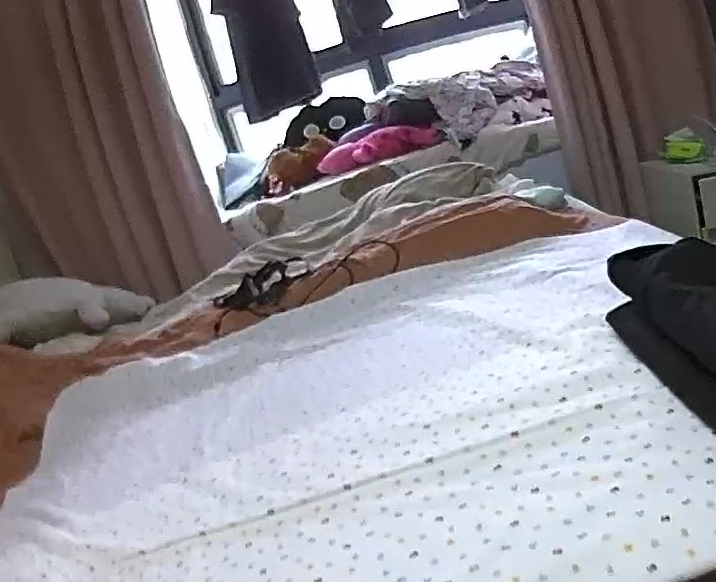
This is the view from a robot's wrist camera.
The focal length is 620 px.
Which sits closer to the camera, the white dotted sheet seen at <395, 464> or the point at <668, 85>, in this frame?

white dotted sheet seen at <395, 464>

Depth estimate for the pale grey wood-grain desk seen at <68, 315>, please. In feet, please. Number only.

Not found.

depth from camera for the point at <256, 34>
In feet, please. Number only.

7.3

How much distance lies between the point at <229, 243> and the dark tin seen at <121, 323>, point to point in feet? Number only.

Not in frame.

